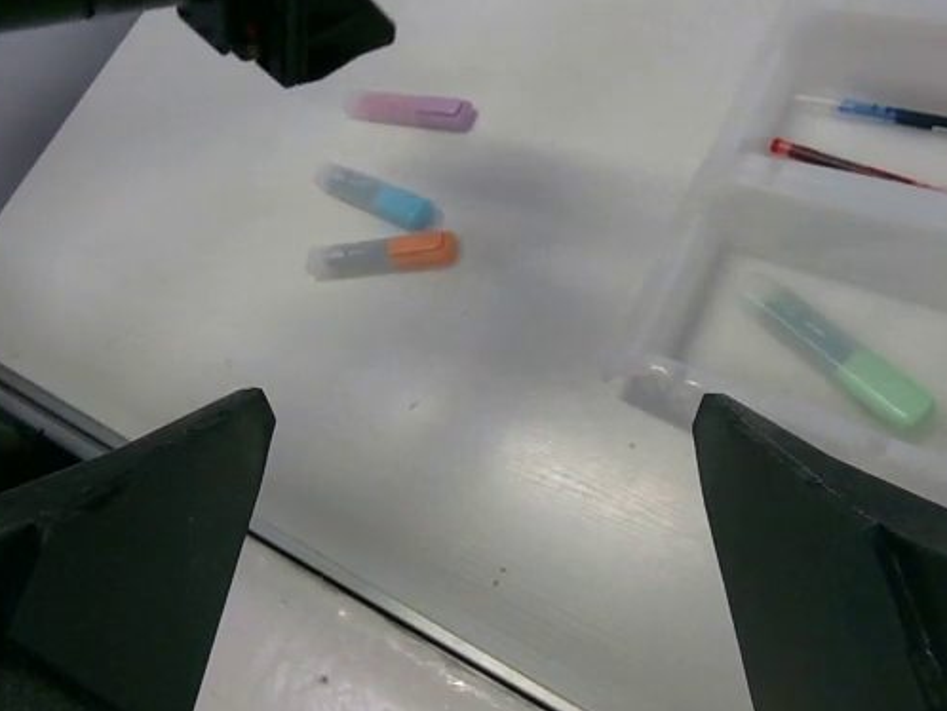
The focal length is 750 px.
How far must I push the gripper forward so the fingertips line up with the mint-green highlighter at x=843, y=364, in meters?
Looks like 0.154 m.
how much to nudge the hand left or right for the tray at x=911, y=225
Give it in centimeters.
Should be 19.2 cm to the right.
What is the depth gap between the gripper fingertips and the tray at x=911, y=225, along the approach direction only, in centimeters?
17.3 cm along the approach axis.
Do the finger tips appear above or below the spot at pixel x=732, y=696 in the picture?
The finger tips appear above the spot at pixel x=732, y=696 in the picture.
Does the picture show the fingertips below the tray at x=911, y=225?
Yes.
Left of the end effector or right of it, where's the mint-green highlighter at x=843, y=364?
Right, judging by the image.
